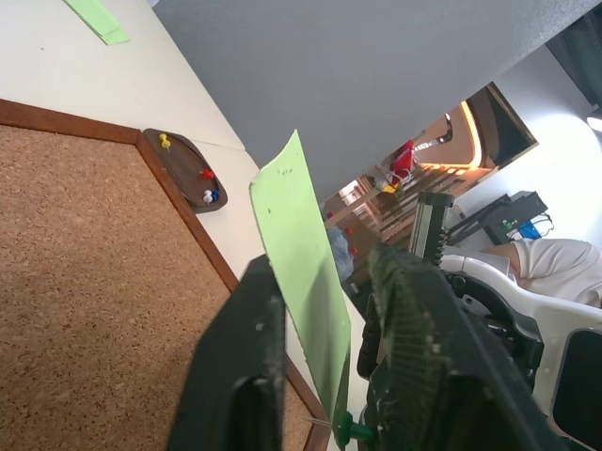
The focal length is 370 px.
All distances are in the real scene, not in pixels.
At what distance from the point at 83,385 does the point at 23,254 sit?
65 millimetres

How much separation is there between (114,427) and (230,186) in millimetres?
335

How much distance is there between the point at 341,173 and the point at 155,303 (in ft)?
2.001

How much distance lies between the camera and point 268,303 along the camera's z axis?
67 mm

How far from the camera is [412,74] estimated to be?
2.311ft

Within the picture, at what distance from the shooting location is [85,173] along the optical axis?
9.02 inches

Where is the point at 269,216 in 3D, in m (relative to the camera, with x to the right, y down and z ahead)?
(-0.006, -0.002, 0.075)

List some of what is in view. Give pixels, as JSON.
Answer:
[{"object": "green note", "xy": [301, 272]}]

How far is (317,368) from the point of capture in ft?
0.300

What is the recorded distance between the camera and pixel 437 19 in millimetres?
664

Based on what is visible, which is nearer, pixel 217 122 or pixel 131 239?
pixel 131 239

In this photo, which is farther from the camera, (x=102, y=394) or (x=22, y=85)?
(x=22, y=85)

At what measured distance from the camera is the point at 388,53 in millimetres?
692

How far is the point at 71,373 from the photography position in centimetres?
15.1

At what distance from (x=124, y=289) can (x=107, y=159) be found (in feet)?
0.350

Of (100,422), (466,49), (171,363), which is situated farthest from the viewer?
(466,49)

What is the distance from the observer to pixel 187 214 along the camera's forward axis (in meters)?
0.302

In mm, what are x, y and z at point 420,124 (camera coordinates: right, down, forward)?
(240, -209, 742)
